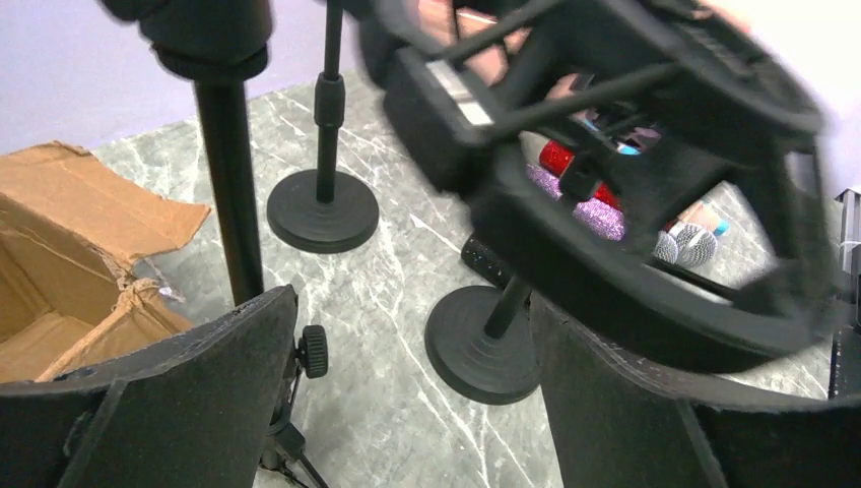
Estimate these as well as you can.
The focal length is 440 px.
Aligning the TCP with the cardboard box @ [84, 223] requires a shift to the left.
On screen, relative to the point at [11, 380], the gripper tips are higher.
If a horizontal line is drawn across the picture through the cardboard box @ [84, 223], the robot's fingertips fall below it.
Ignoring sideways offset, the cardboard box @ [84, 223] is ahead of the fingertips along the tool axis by 7 cm.
